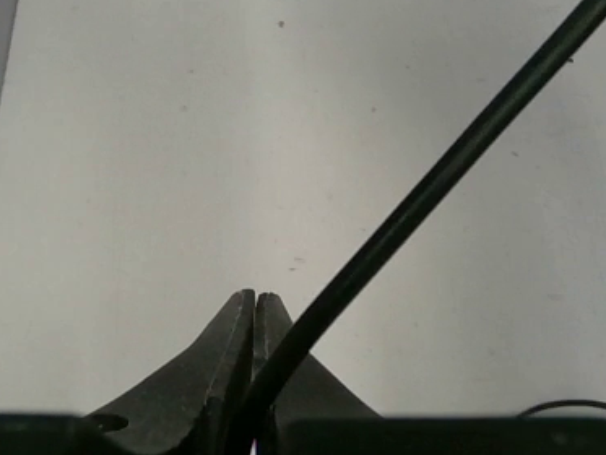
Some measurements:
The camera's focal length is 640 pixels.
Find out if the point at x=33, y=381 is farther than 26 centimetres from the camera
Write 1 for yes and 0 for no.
1
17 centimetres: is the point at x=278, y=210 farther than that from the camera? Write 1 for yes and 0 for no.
1
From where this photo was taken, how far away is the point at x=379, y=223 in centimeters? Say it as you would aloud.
Forty centimetres
